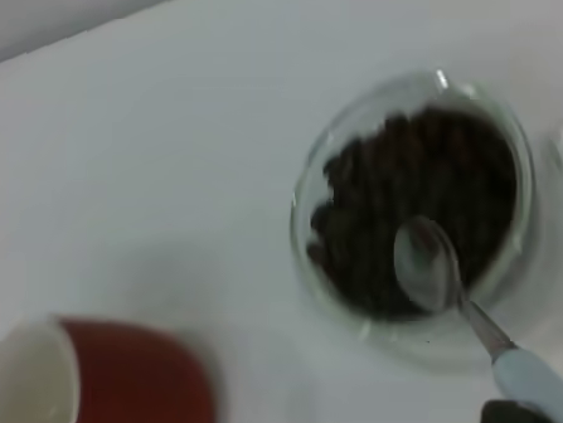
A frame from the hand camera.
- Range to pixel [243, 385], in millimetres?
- 364 mm
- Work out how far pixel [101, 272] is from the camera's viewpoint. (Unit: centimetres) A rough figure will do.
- 45 cm
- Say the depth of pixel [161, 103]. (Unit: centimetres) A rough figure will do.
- 46 cm
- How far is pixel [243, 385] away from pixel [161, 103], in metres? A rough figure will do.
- 0.18 m
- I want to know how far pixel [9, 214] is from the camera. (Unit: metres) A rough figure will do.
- 0.52 m
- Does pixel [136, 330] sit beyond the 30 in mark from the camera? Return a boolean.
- false
